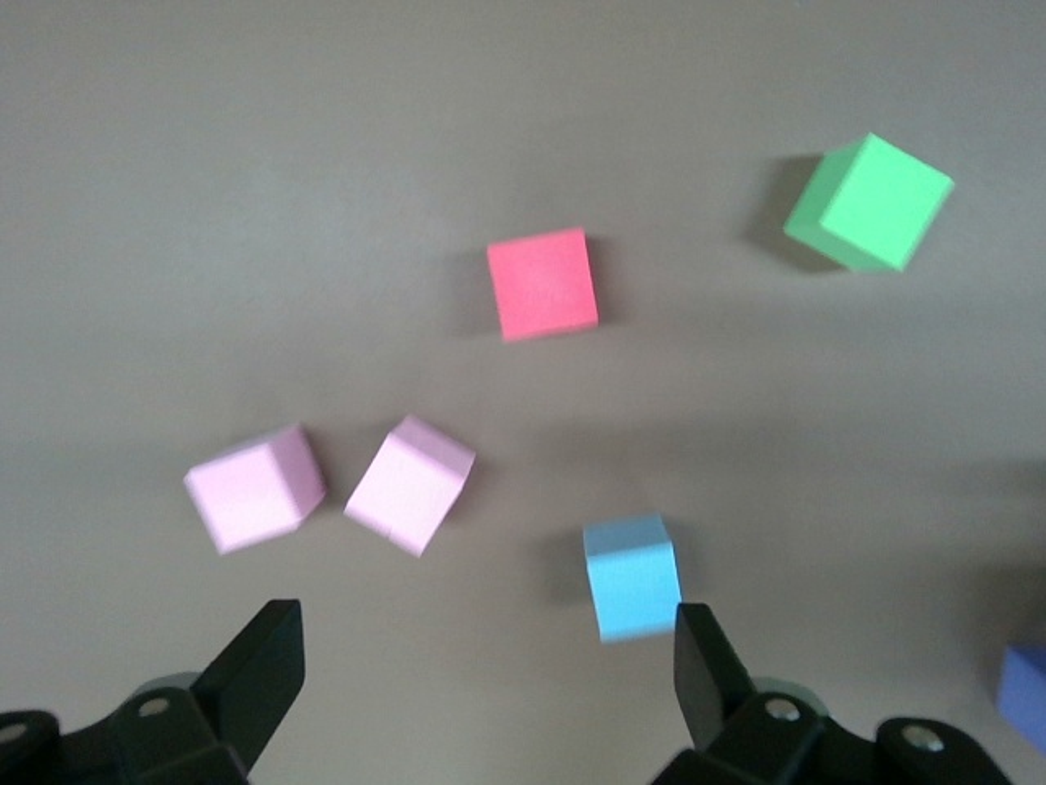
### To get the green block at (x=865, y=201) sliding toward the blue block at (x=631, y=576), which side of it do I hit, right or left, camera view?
right

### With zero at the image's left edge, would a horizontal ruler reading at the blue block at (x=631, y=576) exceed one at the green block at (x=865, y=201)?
no

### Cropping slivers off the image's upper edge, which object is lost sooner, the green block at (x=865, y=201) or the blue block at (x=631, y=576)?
the green block

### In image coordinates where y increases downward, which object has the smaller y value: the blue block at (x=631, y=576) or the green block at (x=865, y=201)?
the green block

